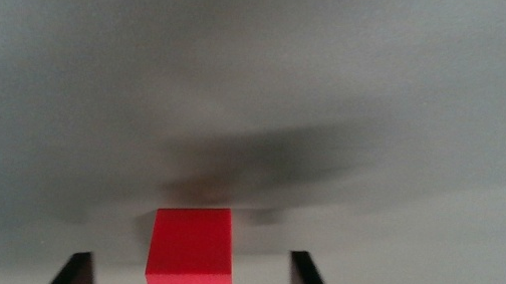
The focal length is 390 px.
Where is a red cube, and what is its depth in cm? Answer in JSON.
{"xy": [189, 269], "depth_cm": 16.0}
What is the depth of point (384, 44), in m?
0.133
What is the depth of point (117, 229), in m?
0.198
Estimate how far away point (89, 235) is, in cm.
20.2
